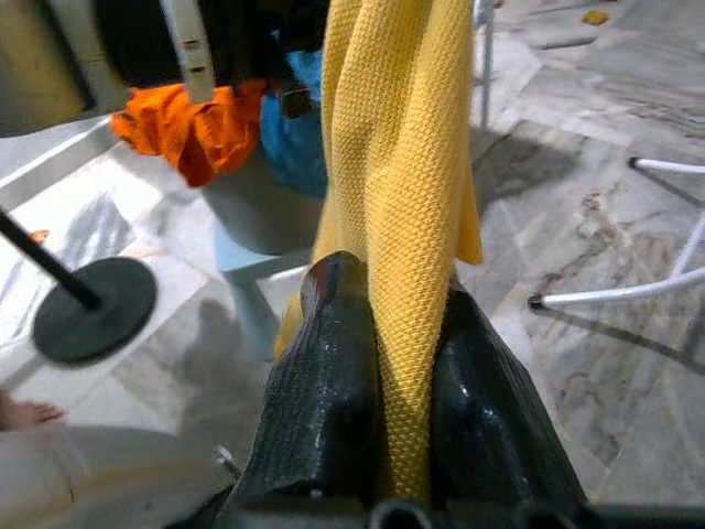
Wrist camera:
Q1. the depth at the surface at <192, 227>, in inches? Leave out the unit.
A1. 47.5

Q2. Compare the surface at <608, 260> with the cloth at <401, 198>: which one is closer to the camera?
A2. cloth at <401, 198>

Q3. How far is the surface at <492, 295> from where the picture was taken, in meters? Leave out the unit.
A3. 0.963

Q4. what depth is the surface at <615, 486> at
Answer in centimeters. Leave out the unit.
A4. 73.2

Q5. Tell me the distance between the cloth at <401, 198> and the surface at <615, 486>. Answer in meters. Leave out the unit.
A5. 0.878

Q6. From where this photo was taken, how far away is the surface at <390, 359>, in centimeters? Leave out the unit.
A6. 6.2

